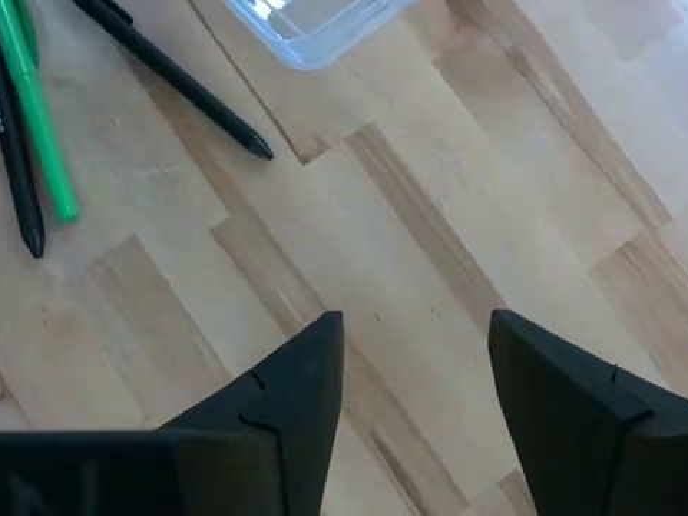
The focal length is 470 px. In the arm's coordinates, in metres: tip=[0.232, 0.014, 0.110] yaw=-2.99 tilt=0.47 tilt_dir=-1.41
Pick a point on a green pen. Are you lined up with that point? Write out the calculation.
Green pen: pixel (39, 134)
Where the gripper would land: (406, 321)
Gap right in the picture ≈ -0.179 m
Gap up in the picture ≈ 0.090 m
Picture right, in the arm's axes = (cos(yaw), sin(yaw)) = (cos(-2.99), sin(-2.99)) = (-0.989, -0.151)
Picture up, in the arm's axes = (-sin(yaw), cos(yaw)) = (0.151, -0.989)
Move = gap right × picture right + gap up × picture up = -0.179 × (-0.989, -0.151) + 0.090 × (0.151, -0.989) = (0.191, -0.062) m
Target = tip + move = (0.232, 0.014) + (0.191, -0.062) = (0.423, -0.048) m
Length of the move = √(0.191² + (-0.062)²) = 0.201 m
Lined up (within 0.02 m)? 0.201 ≥ 0.02, so no
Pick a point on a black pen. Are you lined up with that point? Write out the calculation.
Black pen: pixel (199, 98)
Where the gripper would land: (406, 321)
Gap right in the picture ≈ -0.104 m
Gap up in the picture ≈ 0.111 m
Picture right, in the arm's axes = (cos(yaw), sin(yaw)) = (cos(-2.99), sin(-2.99)) = (-0.989, -0.151)
Picture up, in the arm's axes = (-sin(yaw), cos(yaw)) = (0.151, -0.989)
Move = gap right × picture right + gap up × picture up = -0.104 × (-0.989, -0.151) + 0.111 × (0.151, -0.989) = (0.120, -0.094) m
Target = tip + move = (0.232, 0.014) + (0.120, -0.094) = (0.352, -0.080) m
Length of the move = √(0.120² + (-0.094)²) = 0.152 m
Lined up (within 0.02 m)? 0.152 ≥ 0.02, so no
